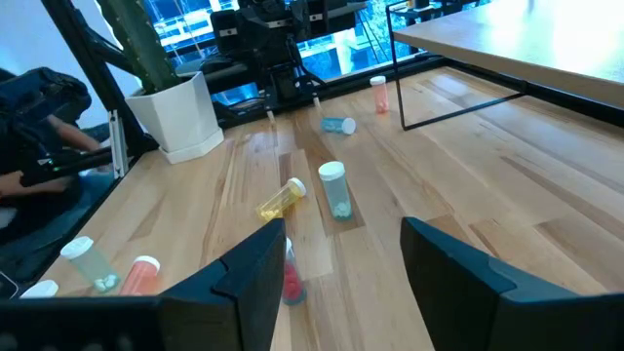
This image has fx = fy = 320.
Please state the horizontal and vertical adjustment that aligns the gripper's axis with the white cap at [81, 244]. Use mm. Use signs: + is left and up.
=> [+254, -122]
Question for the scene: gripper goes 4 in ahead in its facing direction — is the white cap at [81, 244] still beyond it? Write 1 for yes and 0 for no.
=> 1
